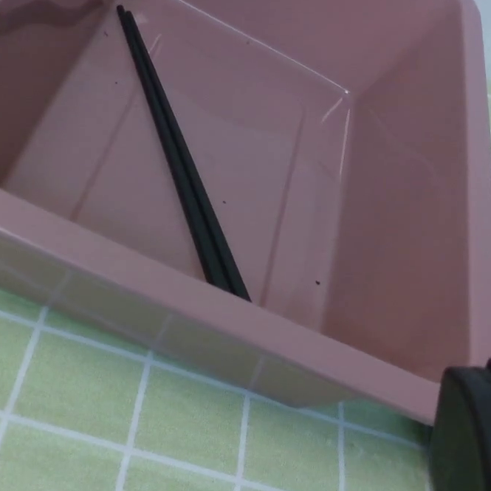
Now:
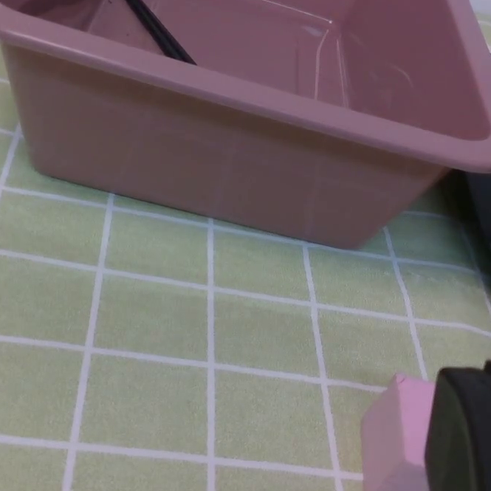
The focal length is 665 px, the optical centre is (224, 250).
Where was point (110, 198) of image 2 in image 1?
[42, 313]
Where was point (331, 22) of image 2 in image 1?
[348, 92]
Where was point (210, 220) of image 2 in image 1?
[150, 353]
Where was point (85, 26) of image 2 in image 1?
[69, 72]
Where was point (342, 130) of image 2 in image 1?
[297, 364]
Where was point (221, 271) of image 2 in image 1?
[146, 425]
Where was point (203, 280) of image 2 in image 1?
[122, 438]
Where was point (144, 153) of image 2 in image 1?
[82, 296]
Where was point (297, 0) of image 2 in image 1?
[315, 60]
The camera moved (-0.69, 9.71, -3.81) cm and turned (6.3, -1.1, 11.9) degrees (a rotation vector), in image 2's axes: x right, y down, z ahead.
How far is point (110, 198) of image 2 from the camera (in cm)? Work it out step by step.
Match in image 1: (42, 313)
Lens distortion: small
With the camera's turn undone = (42, 313) rotated by (-6.3, 1.1, -11.9) degrees = (77, 423)
Disparity in y = 423 - 198 = 225 px
Pixels from centre = 423 - 250 = 173 px
Depth = (focal length * move down - pixels from centre * move ahead) / disparity = (665 * 9.71 - 173 * (-3.81)) / 225 = (6457.15 - (-659.13)) / 225 = 7116.28 / 225 = 31.6 cm
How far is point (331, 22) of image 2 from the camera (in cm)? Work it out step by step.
Match in image 1: (348, 92)
Lens distortion: small
With the camera's turn undone = (348, 92) rotated by (-6.3, 1.1, -11.9) degrees = (331, 144)
Disparity in y = 144 - 22 = 122 px
Pixels from centre = 144 - 250 = -106 px
Depth = (focal length * move down - pixels from centre * move ahead) / disparity = (665 * 9.71 - (-106) * (-3.81)) / 122 = (6457.15 - 403.86) / 122 = 6053.29 / 122 = 49.6 cm
